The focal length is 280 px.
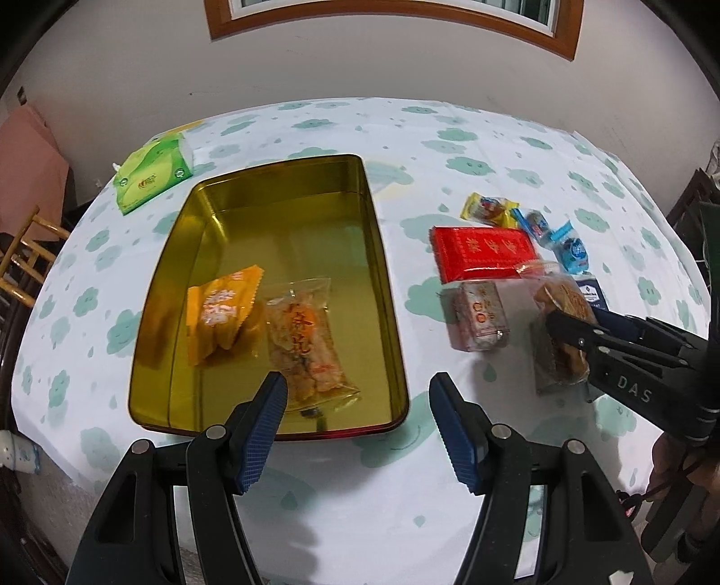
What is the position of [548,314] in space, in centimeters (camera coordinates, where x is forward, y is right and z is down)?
(15.9, 13.1, 0.6)

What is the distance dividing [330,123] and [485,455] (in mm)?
471

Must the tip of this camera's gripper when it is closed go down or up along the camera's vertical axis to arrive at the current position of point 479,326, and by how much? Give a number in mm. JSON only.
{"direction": "up", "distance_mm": 21}

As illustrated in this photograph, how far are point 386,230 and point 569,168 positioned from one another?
390 millimetres

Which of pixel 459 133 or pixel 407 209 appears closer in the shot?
pixel 407 209

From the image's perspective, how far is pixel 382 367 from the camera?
0.615ft

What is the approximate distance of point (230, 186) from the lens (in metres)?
0.24

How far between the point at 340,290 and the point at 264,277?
6.8 cm

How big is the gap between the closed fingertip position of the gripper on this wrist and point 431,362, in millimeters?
77

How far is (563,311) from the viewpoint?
6.00 inches

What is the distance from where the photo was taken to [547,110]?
2.626 ft

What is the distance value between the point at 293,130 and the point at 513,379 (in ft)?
1.47

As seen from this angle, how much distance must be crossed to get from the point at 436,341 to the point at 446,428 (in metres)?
0.12

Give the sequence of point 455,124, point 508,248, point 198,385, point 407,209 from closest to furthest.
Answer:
point 198,385 < point 508,248 < point 407,209 < point 455,124

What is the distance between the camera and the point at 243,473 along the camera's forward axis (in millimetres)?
57

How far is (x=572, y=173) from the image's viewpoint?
1.081 feet

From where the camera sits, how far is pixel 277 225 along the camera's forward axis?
0.847 ft

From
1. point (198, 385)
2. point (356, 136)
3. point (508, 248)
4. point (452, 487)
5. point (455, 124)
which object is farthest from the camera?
point (455, 124)

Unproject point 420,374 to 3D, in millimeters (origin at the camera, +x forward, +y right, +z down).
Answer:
(184, 43, 47)

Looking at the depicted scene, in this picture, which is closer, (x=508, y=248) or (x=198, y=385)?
(x=198, y=385)

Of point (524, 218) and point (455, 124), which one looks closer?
point (524, 218)

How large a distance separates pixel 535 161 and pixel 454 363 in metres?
0.38

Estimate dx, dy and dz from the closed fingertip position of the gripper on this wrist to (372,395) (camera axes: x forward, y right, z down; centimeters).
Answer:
(4.8, 1.0, 2.5)

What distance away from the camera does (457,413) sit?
0.08 m

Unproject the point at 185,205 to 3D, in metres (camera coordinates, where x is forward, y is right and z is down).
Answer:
(0.215, -0.165, -0.096)

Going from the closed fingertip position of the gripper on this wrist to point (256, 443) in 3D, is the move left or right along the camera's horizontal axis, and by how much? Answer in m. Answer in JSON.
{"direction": "left", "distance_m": 0.029}

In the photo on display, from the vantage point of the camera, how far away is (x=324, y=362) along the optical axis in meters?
0.17
